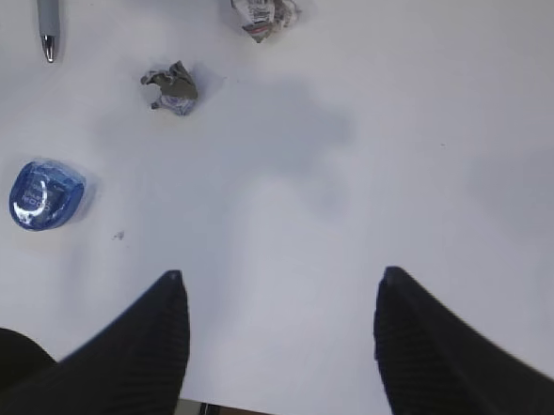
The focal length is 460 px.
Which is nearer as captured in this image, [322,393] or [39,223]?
[39,223]

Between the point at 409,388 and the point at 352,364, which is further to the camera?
the point at 352,364

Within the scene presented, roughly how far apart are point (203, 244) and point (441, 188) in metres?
0.17

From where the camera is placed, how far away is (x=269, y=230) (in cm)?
31.3

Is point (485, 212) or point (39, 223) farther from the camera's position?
point (485, 212)

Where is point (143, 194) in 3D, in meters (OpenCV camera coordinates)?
(-0.089, -0.009, 0.309)

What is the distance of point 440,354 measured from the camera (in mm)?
80

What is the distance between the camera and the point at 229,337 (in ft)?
1.03

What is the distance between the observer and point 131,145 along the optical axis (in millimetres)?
308

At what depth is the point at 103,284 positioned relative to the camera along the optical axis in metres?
0.31

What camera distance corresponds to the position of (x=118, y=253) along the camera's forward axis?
310 millimetres

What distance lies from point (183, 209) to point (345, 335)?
0.14 metres

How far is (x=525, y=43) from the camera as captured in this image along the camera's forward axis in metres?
0.32

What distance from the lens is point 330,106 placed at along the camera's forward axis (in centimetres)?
31.2

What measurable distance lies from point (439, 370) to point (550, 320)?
0.29 meters

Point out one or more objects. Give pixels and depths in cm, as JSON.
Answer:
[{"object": "blue sharpener", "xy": [42, 194], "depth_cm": 28.9}]

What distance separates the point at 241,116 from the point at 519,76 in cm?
19.5

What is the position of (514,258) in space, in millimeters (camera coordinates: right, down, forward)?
(163, 35, 319)
